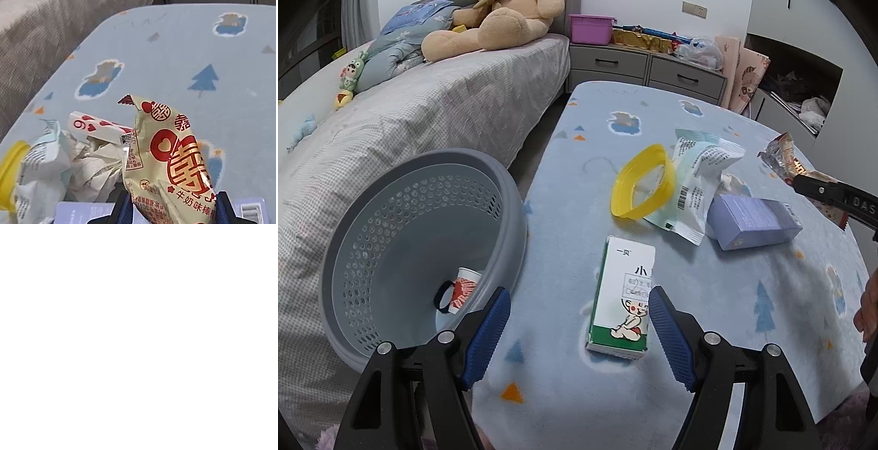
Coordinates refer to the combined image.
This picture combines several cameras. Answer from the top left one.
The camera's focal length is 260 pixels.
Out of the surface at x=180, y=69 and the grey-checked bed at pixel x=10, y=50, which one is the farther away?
grey-checked bed at pixel x=10, y=50

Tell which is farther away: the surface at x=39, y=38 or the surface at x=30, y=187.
surface at x=39, y=38

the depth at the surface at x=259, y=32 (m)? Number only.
0.367

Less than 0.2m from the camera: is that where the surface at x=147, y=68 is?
no

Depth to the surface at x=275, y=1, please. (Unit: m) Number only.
1.068

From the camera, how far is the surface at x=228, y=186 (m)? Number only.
0.205

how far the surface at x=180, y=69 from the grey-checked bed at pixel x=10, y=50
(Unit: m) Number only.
0.492

